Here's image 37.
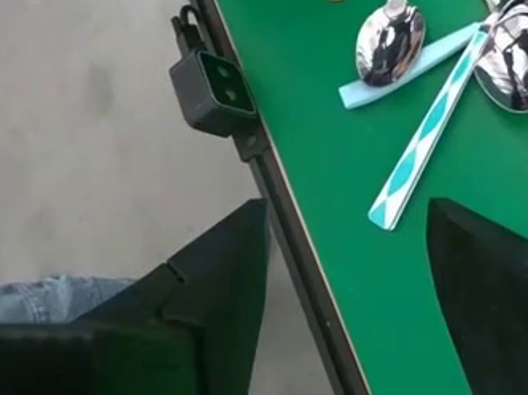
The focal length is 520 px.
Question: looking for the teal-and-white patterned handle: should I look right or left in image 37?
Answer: right

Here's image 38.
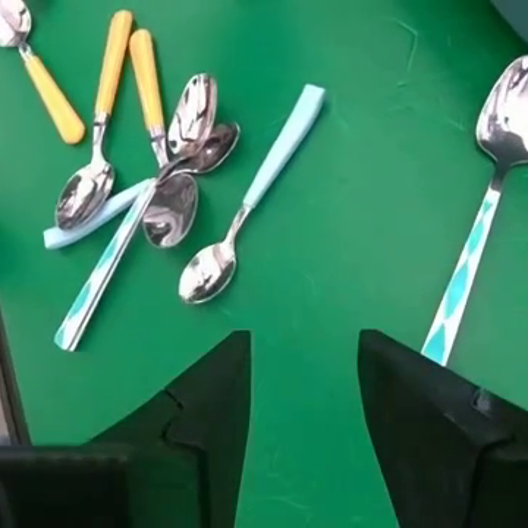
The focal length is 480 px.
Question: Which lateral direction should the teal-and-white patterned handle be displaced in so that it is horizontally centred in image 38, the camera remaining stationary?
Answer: right

